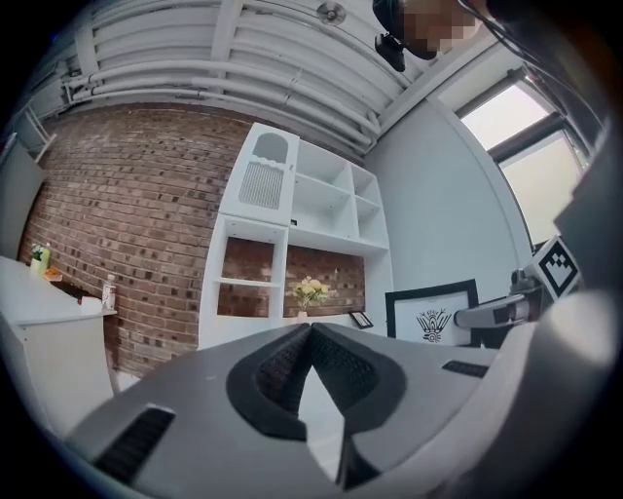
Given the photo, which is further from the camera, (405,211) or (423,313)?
(405,211)

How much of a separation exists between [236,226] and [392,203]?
53.34 inches

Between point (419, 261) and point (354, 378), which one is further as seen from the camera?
point (419, 261)

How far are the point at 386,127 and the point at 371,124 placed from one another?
369 millimetres

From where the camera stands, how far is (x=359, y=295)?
1108 millimetres

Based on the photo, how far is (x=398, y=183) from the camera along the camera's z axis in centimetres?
124.7

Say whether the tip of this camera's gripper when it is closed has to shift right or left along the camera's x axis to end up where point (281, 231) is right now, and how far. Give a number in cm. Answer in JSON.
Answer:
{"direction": "left", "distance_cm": 13.8}

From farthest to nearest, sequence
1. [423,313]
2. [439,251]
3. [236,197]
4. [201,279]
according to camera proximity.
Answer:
[439,251]
[201,279]
[236,197]
[423,313]

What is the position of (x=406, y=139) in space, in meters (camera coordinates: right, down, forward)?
(0.989, -1.125, 1.171)

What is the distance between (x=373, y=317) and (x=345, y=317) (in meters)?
0.21

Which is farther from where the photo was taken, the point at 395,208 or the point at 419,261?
the point at 395,208

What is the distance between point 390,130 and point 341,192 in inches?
55.08

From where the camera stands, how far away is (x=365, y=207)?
990 millimetres

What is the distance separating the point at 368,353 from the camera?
0.06m

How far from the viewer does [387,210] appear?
133.1 cm

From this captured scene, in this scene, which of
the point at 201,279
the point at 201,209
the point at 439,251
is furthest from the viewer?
the point at 439,251

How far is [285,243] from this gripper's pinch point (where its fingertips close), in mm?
510

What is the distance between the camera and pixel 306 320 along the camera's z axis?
2.229 ft

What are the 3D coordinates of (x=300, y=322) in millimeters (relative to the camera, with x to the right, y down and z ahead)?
(-55, 364, 668)

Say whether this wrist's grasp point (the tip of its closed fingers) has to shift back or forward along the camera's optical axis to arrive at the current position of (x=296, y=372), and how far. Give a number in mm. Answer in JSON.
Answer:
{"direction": "back", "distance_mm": 28}

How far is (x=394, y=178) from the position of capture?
4.232 feet

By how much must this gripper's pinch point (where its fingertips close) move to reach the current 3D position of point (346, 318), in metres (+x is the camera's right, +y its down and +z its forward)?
(0.216, 0.409, 0.780)

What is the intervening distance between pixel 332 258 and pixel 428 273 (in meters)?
0.74

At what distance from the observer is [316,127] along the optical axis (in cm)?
123.4

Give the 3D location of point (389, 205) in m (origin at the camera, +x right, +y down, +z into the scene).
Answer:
(0.767, -0.416, 1.314)

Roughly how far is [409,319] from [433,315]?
41mm

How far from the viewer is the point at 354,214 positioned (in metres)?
0.85
